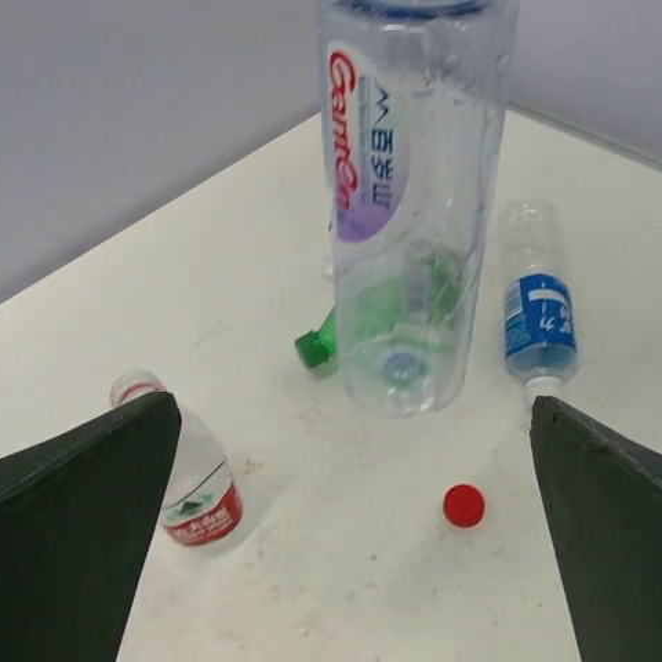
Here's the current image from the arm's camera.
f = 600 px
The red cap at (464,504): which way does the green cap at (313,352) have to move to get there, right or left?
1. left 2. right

2

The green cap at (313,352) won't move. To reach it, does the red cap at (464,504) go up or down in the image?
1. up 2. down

1

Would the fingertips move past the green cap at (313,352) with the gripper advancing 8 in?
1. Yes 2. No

2

